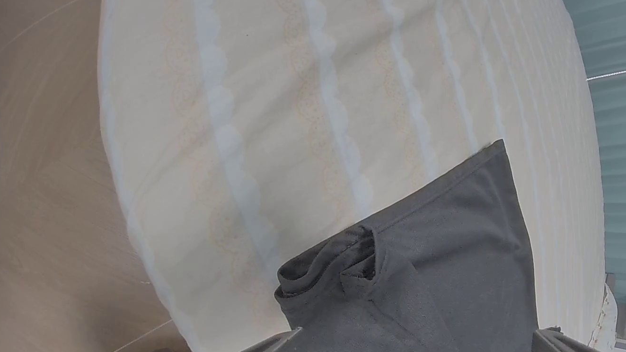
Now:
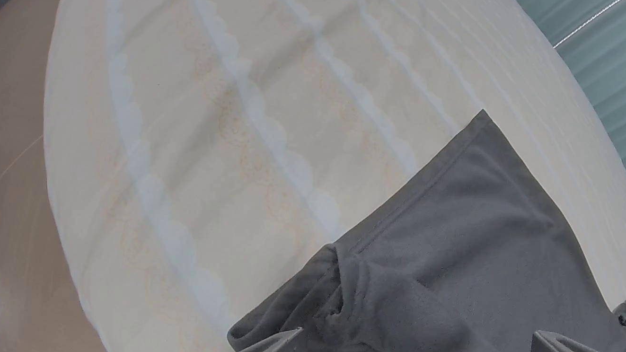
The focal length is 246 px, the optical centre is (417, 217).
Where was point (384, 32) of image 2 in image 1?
[449, 39]
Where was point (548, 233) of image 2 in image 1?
[512, 253]
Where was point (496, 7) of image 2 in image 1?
[551, 28]
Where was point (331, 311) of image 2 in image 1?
[358, 275]
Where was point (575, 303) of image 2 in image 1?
[513, 313]
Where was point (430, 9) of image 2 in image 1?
[494, 20]
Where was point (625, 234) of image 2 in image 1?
[577, 271]
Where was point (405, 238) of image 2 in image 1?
[412, 229]
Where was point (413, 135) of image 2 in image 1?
[442, 146]
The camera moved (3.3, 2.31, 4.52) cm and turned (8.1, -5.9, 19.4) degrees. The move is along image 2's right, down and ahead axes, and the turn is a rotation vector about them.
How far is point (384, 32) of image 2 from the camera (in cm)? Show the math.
Same point in image 1: (449, 39)
Lens distortion: too large to triangulate
Estimated depth ≈ 22.3 cm
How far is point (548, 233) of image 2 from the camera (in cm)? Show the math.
Same point in image 1: (512, 253)
Lens distortion: too large to triangulate
Estimated depth ≈ 26.4 cm
